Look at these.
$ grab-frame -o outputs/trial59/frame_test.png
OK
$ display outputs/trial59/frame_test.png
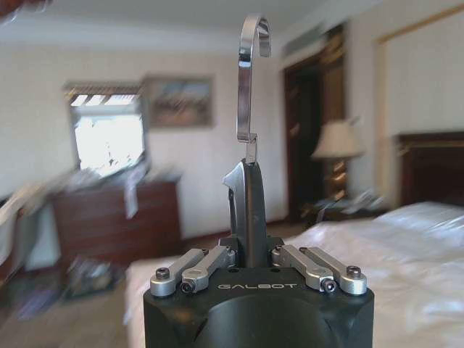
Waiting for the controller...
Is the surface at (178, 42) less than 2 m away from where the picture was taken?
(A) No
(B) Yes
(A) No
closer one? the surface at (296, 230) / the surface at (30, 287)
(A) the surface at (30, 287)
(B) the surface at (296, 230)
(A) the surface at (30, 287)
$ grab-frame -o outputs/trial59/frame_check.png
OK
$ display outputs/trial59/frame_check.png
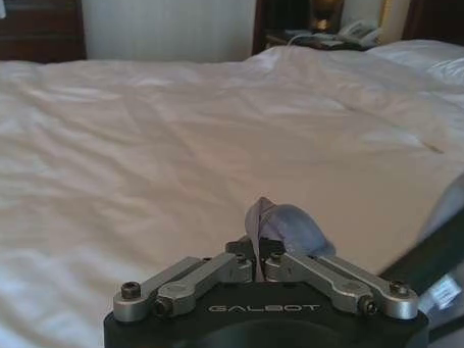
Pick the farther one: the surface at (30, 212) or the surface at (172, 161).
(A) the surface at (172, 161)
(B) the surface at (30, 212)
(A) the surface at (172, 161)
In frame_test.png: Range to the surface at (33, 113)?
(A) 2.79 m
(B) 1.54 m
(A) 2.79 m
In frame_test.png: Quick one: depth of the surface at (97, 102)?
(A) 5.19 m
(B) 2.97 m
(B) 2.97 m
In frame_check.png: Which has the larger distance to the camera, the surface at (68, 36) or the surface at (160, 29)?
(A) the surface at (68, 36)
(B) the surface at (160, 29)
(B) the surface at (160, 29)
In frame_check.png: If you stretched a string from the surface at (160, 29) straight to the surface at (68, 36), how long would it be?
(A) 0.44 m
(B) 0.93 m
(B) 0.93 m
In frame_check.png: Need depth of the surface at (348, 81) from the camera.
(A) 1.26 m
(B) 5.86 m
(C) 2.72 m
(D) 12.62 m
(A) 1.26 m
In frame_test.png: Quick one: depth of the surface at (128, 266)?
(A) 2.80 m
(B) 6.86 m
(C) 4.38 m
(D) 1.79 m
(A) 2.80 m
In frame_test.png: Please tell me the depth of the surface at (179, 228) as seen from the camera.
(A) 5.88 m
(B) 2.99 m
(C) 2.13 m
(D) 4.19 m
(B) 2.99 m
